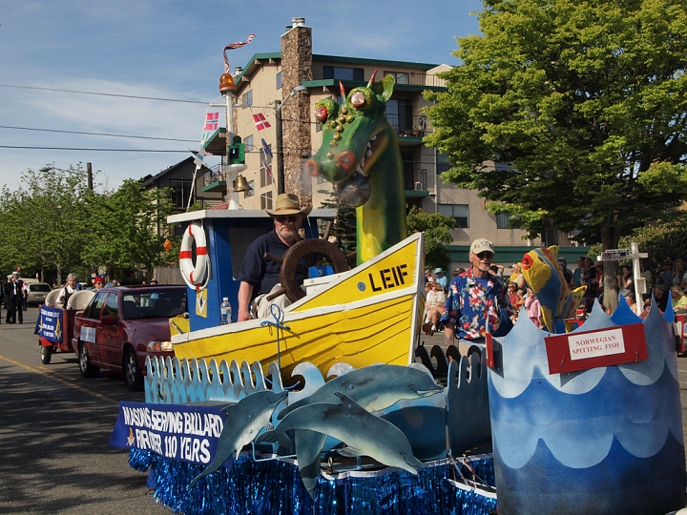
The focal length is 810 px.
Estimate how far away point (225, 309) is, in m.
6.766
